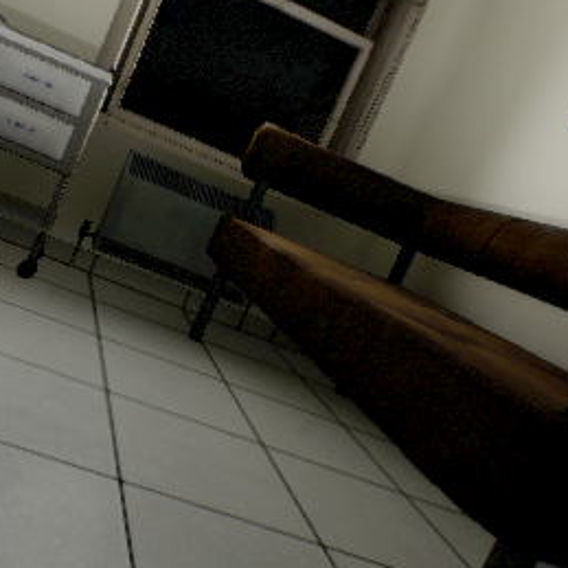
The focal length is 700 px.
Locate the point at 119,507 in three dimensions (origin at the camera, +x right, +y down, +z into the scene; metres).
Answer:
(-0.34, 0.44, 1.38)

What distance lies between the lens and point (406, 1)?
11.4 ft

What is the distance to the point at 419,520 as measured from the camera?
2.15 metres

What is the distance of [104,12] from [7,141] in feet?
3.04

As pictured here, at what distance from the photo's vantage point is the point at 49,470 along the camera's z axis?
4.52 feet

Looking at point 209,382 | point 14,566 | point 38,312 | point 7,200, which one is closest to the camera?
point 14,566

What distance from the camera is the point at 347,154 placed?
3.57 m

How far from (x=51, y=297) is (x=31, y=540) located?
1592 millimetres

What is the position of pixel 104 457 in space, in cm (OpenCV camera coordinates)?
(-41, 39, 155)

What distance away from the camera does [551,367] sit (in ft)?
7.18

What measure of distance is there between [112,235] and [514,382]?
2282 mm

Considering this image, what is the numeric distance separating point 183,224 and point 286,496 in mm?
1731

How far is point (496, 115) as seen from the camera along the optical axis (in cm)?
320

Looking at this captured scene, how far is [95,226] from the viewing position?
3.29 m

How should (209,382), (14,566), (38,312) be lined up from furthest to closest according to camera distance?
(209,382) > (38,312) > (14,566)

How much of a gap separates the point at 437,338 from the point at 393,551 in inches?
26.3

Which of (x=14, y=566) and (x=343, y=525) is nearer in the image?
(x=14, y=566)

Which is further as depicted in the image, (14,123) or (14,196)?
(14,196)

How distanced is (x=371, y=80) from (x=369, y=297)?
6.75 ft

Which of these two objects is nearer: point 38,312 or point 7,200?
point 38,312

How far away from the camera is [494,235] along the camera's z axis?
260cm

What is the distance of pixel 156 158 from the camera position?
10.8 feet

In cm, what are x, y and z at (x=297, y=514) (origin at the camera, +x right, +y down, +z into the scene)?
(1, 56, 177)
